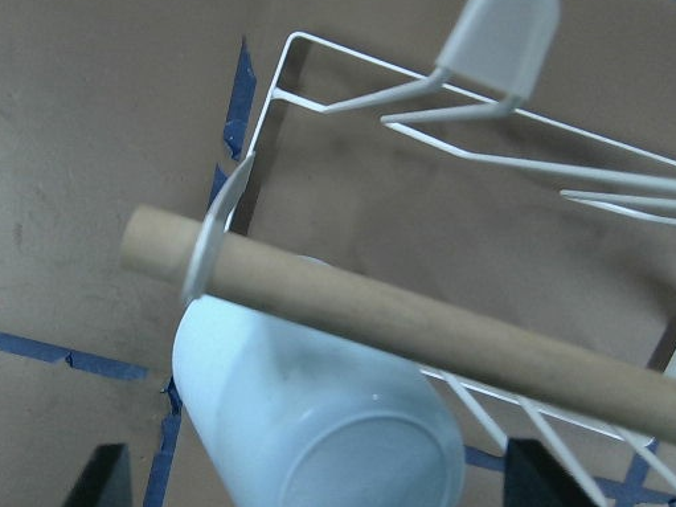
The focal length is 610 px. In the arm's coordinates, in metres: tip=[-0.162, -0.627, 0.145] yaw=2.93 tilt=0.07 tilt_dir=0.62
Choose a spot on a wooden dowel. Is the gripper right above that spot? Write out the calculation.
Wooden dowel: at (438, 327)
Going straight down, the gripper lands at: (314, 460)
Offset right in the image ≈ 0.024 m
Offset up in the image ≈ 0.045 m
Image right, in the arm's axes = (cos(yaw), sin(yaw)) = (cos(2.93), sin(2.93)) = (-0.978, 0.210)
Image up, in the arm's axes = (-sin(yaw), cos(yaw)) = (-0.210, -0.978)
Move = offset right × image right + offset up × image up = 0.024 × (-0.978, 0.210) + 0.045 × (-0.210, -0.978) = (-0.033, -0.039) m
New position = tip + move = (-0.162, -0.627) + (-0.033, -0.039) = (-0.195, -0.666) m
Distance to move = √((-0.033)² + (-0.039)²) = 0.051 m
Lined up (within 0.02 m)? 0.051 ≥ 0.02, so no
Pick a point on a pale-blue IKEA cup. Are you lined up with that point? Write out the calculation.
Pale-blue IKEA cup: at (293, 426)
Going straight down, the gripper lands at: (314, 460)
Offset right in the image ≈ -0.005 m
Offset up in the image ≈ 0.015 m
Image right, in the arm's axes = (cos(yaw), sin(yaw)) = (cos(2.93), sin(2.93)) = (-0.978, 0.210)
Image up, in the arm's axes = (-sin(yaw), cos(yaw)) = (-0.210, -0.978)
Move = offset right × image right + offset up × image up = -0.005 × (-0.978, 0.210) + 0.015 × (-0.210, -0.978) = (0.002, -0.016) m
New position = tip + move = (-0.162, -0.627) + (0.002, -0.016) = (-0.160, -0.643) m
Distance to move = √(0.002² + (-0.016)²) = 0.016 m
Lined up (within 0.02 m)? 0.016 < 0.02, so yes
